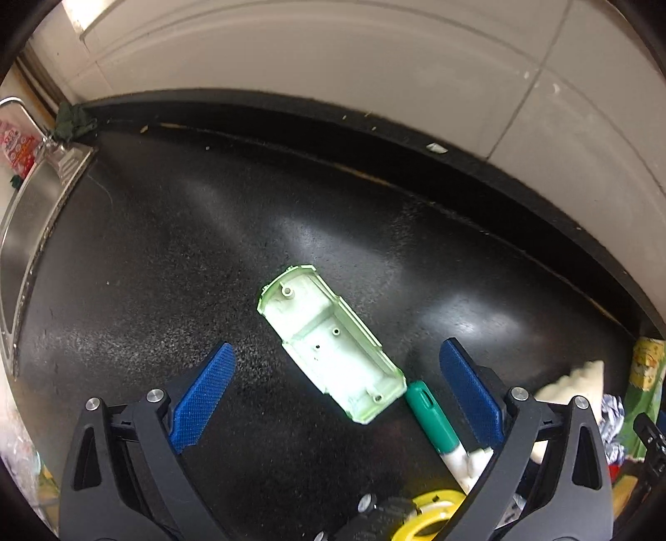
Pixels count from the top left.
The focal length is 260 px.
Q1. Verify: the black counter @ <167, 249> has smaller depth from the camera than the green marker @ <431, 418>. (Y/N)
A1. N

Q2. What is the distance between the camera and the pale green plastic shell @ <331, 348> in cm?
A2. 12

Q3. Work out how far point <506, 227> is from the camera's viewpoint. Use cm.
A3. 14

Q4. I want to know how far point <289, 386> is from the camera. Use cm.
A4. 13

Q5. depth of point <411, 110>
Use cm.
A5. 12

